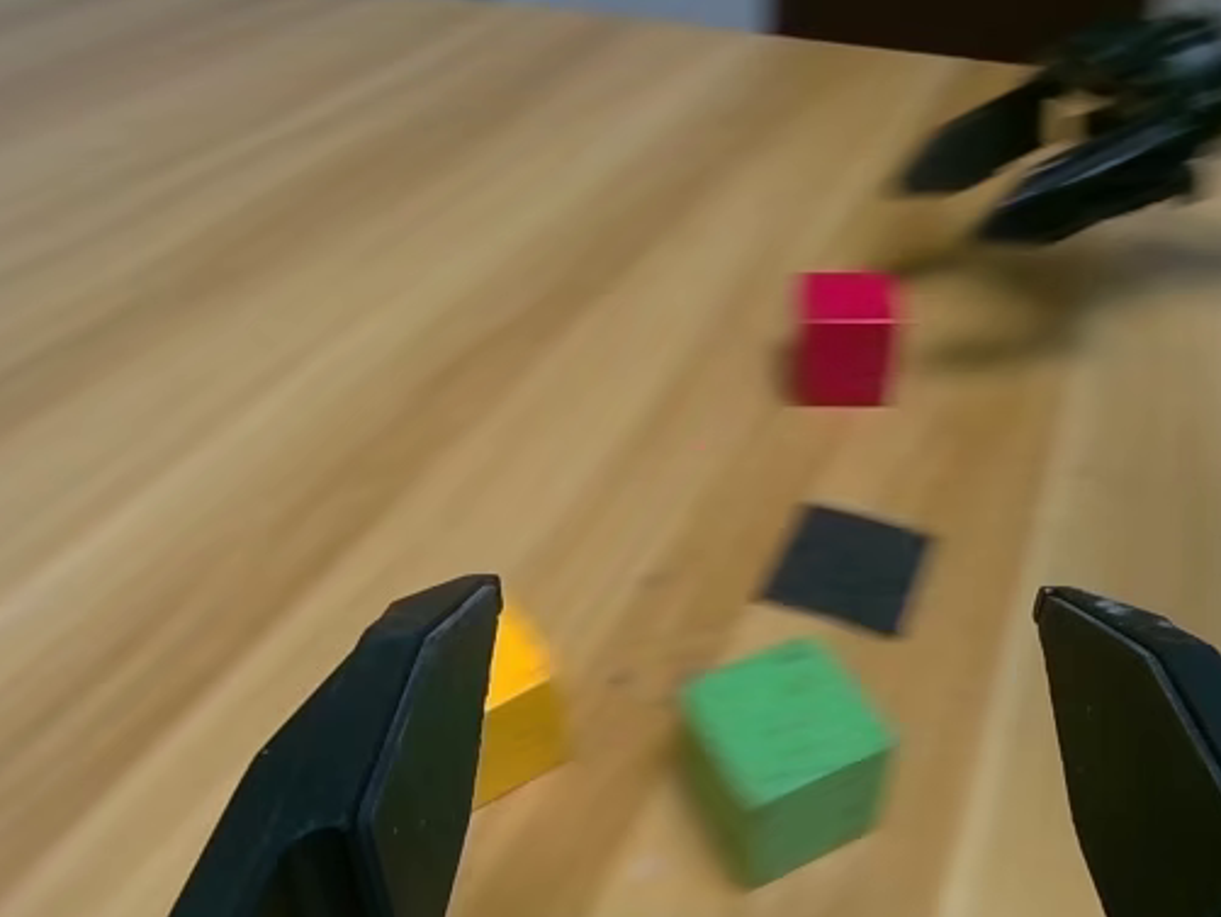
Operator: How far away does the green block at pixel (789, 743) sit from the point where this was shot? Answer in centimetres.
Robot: 22
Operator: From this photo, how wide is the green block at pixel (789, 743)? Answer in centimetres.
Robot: 5
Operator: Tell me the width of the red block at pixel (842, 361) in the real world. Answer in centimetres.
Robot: 4
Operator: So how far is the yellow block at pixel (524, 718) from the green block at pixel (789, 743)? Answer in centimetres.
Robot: 7
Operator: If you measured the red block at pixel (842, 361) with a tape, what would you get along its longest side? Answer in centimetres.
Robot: 5
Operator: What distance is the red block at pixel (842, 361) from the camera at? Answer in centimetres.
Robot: 37
